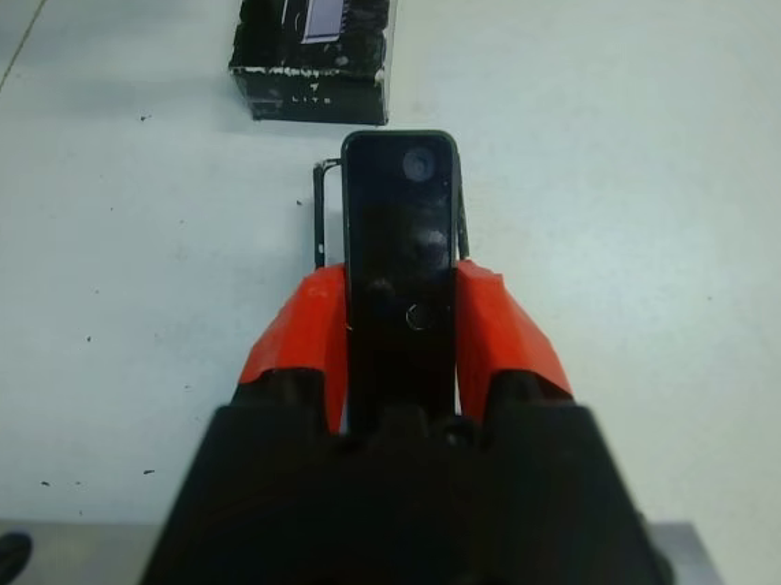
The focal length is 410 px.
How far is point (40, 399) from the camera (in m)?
0.140
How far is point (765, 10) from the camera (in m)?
0.173
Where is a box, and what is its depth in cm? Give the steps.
Position in the image: (312, 41)
Opposite edges: (236, 32), (391, 41)
Size in the image = sqrt((391 - 236)**2 + (41 - 32)**2) = 155 px
Actual size ~ 5.5 cm
Depth = focal length * actual size / size in the image = 410 * 5.5 / 155 = 14.5 cm
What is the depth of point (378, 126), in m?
0.163
